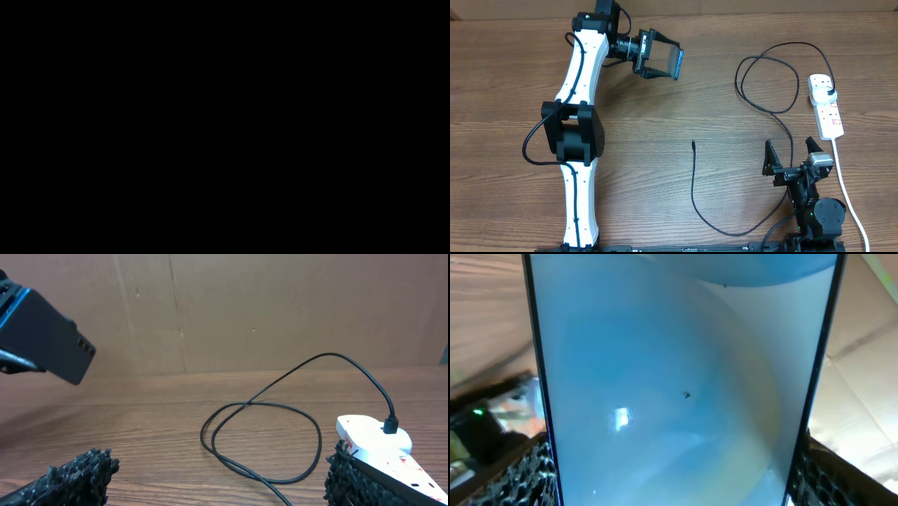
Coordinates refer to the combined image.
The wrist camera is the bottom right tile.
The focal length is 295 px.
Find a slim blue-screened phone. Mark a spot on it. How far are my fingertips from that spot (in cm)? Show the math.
Where the fingertips would meet: pixel (676, 448), depth: about 9.5 cm
Slim blue-screened phone: pixel (679, 362), depth: about 7.9 cm
Forward = object depth - fingertip depth = 7.9 - 9.5 = -1.6 cm
Right of the fingertips: about 0.1 cm
Down from the fingertips: about -2.9 cm
Total distance = sqrt(forward^2 + right^2 + down^2) = sqrt((-1.6)^2 + 0.1^2 + (-2.9)^2) = 3.3 cm
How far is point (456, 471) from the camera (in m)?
0.471
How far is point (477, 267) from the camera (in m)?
0.242
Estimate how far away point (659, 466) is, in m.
0.090
